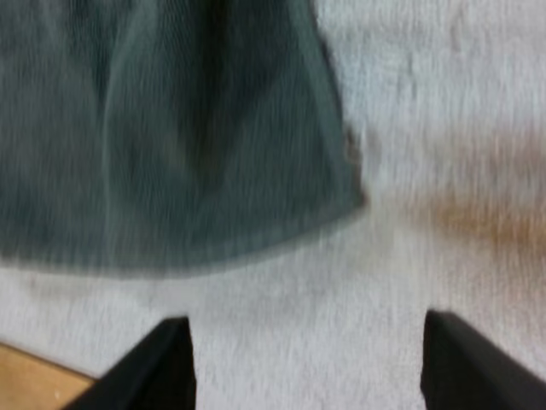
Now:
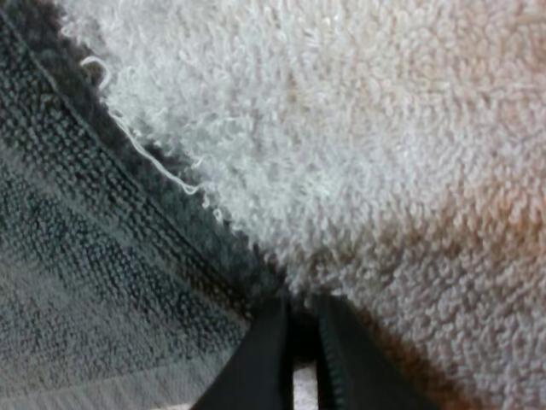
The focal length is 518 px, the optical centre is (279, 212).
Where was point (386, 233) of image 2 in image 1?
out of view
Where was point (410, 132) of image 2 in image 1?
out of view
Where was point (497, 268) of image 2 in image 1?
out of view
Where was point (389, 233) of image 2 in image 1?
out of view
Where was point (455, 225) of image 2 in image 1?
out of view
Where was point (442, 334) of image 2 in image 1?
out of view
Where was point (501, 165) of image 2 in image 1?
out of view
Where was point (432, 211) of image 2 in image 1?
out of view
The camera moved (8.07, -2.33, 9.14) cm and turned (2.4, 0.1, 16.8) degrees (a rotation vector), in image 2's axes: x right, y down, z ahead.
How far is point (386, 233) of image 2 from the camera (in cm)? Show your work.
Match in image 1: out of view, so can't triangulate
Depth ~ 11.3 cm
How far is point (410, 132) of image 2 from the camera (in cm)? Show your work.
Match in image 1: out of view, so can't triangulate
Depth ~ 10.8 cm
